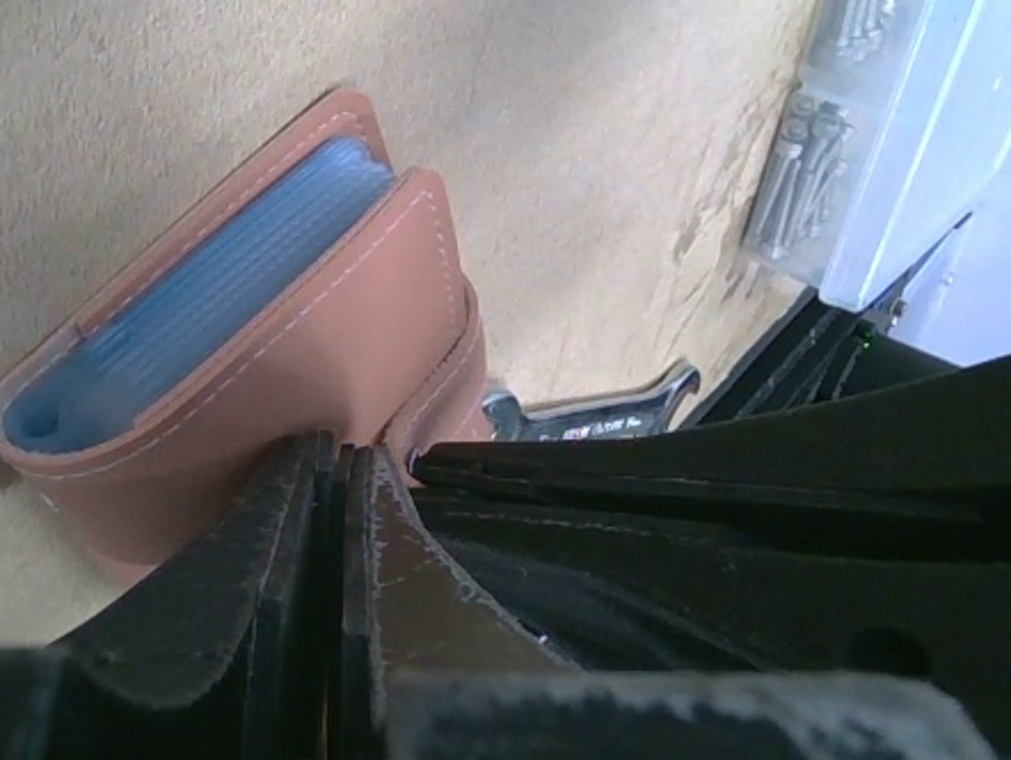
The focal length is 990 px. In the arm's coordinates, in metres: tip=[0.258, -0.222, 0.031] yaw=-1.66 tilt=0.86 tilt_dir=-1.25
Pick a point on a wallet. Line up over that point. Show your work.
Wallet: pixel (282, 323)
Where the gripper would land: (216, 377)
Error right in the picture ≈ -0.007 m (measured in the arm's xy plane; from this camera angle, the point appears right of the landing spot)
Error up in the picture ≈ 0.025 m
Picture right, in the arm's axes = (cos(yaw), sin(yaw)) = (cos(-1.66), sin(-1.66)) = (-0.089, -0.996)
Picture up, in the arm's axes = (-sin(yaw), cos(yaw)) = (0.996, -0.089)
Move = error right × picture right + error up × picture up = -0.007 × (-0.089, -0.996) + 0.025 × (0.996, -0.089) = (0.026, 0.005) m
Goal = tip + move = (0.258, -0.222) + (0.026, 0.005) = (0.284, -0.217) m
Length of the move = √(0.026² + 0.005²) = 0.026 m
Already lined up (within 0.02 m)? 0.026 ≥ 0.02, so no
